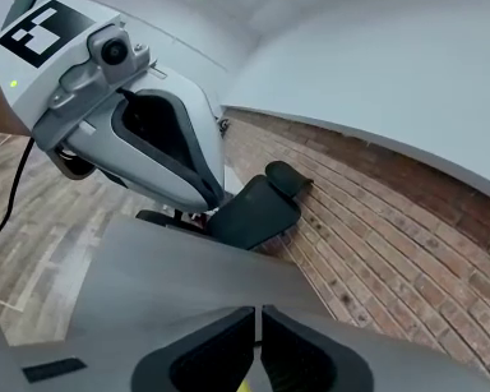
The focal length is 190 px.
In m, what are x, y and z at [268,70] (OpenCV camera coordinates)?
(0.246, -1.403, 1.971)

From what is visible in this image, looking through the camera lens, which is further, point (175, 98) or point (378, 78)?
point (378, 78)

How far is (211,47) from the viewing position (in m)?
3.10

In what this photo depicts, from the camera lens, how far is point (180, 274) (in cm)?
45.0

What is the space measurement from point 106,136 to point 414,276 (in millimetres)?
749

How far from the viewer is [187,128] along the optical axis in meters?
0.13

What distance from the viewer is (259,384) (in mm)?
231

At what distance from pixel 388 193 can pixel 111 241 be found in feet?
2.93

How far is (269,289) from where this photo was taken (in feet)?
1.92

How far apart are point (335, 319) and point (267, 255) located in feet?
1.75

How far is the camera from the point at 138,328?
10.78 inches

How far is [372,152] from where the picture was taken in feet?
2.43

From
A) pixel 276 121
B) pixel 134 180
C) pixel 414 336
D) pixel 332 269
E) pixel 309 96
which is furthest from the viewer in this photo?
pixel 276 121

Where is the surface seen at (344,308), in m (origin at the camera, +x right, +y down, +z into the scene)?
(0.359, 0.407, 0.583)

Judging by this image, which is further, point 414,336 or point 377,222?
point 377,222

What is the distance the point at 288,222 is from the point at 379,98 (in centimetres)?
66.1

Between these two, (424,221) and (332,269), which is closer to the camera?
(424,221)

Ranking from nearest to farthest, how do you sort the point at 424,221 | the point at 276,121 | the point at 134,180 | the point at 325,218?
the point at 134,180, the point at 424,221, the point at 325,218, the point at 276,121

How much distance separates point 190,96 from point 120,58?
0.07m

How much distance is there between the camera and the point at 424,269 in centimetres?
42.2

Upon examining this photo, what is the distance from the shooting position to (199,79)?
10.949 ft

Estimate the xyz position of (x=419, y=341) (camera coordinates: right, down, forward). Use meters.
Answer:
(0.494, 0.407, 0.335)

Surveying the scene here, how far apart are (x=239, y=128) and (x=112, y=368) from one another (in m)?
2.53
